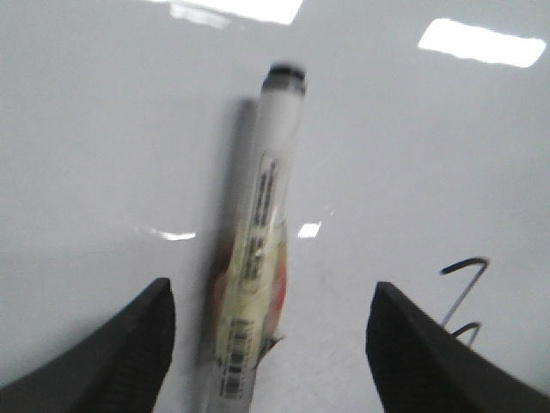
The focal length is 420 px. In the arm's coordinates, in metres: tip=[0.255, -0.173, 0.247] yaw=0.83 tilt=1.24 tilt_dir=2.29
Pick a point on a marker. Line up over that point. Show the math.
Marker: pixel (266, 197)
Going straight down, the gripper lands at: (236, 370)
Offset right in the image ≈ -0.006 m (as if seen from straight overhead; perspective puts the point's pixel right of the landing spot)
Offset up in the image ≈ 0.034 m
Image right, in the arm's axes = (cos(yaw), sin(yaw)) = (cos(0.83), sin(0.83)) = (0.675, 0.738)
Image up, in the arm's axes = (-sin(yaw), cos(yaw)) = (-0.738, 0.675)
Move = offset right * image right + offset up * image up = -0.006 * (0.675, 0.738) + 0.034 * (-0.738, 0.675) = (-0.029, 0.019) m
Goal = tip + move = (0.255, -0.173) + (-0.029, 0.019) = (0.226, -0.154) m
Distance to move = sqrt((-0.029)^2 + 0.019^2) = 0.035 m
Lined up before moving (within 0.02 m)? 0.035 >= 0.02, so no
